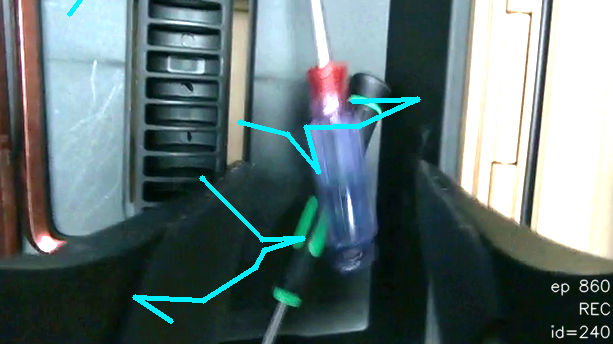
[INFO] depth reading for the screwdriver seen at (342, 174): 15.4 cm
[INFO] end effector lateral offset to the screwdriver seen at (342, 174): right by 0.3 cm
